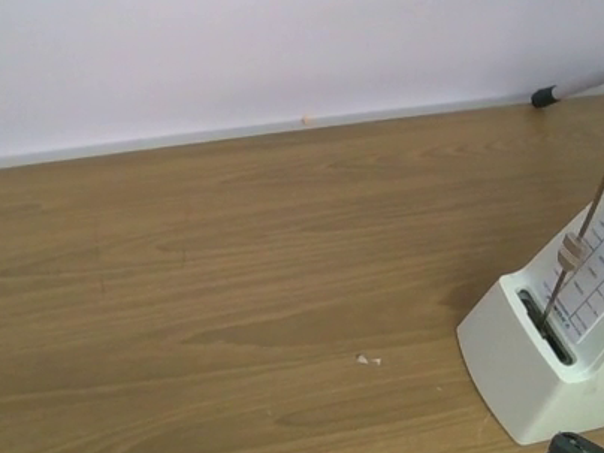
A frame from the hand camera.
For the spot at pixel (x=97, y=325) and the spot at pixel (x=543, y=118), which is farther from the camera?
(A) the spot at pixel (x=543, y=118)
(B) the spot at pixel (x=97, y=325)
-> A
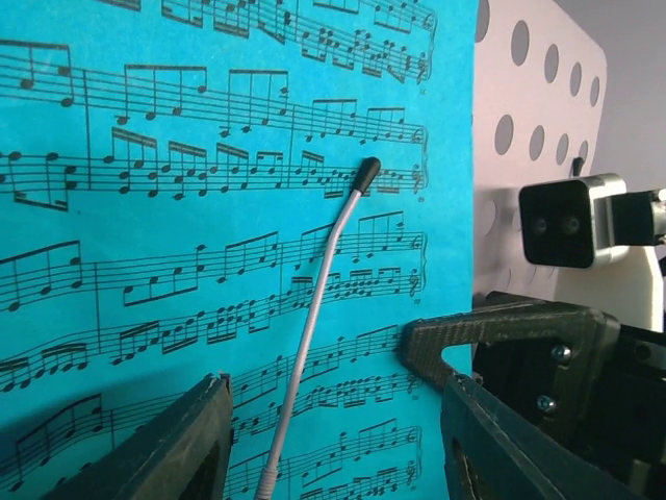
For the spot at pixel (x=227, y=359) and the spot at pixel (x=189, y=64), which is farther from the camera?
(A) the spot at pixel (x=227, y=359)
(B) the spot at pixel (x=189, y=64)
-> A
